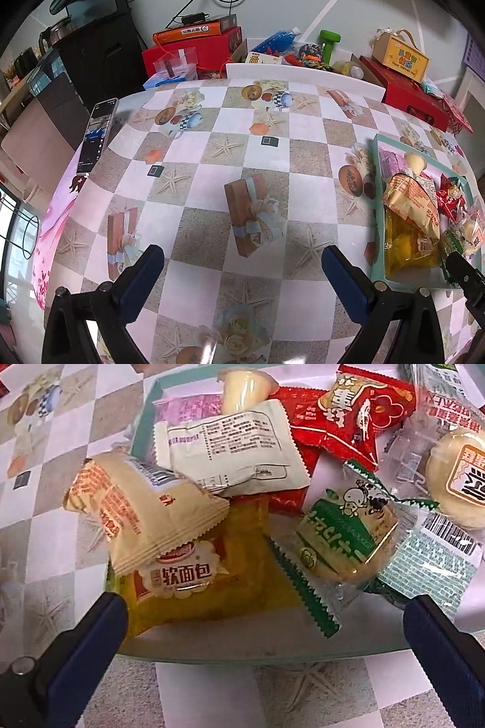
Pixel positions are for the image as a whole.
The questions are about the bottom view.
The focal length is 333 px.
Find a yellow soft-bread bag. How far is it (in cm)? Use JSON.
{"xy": [198, 582], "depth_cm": 15.9}
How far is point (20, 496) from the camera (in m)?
0.278
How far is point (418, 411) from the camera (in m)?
0.157
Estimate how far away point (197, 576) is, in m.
0.160
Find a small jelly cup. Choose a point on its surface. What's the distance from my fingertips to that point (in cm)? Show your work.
Where the fingertips would meet: at (265, 589), depth: about 12.9 cm
Small jelly cup: at (243, 390), depth: about 23.9 cm
Ahead = object depth - fingertip depth = 23.9 - 12.9 = 11.0 cm
Right of the fingertips: about -1.5 cm
Down from the fingertips: about -11.6 cm
Straight-line distance = sqrt(ahead^2 + right^2 + down^2) = sqrt(11.0^2 + (-1.5)^2 + (-11.6)^2) = 16.1 cm
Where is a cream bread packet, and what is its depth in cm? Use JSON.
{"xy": [144, 512], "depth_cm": 14.4}
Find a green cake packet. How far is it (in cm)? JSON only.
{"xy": [343, 539], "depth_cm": 15.2}
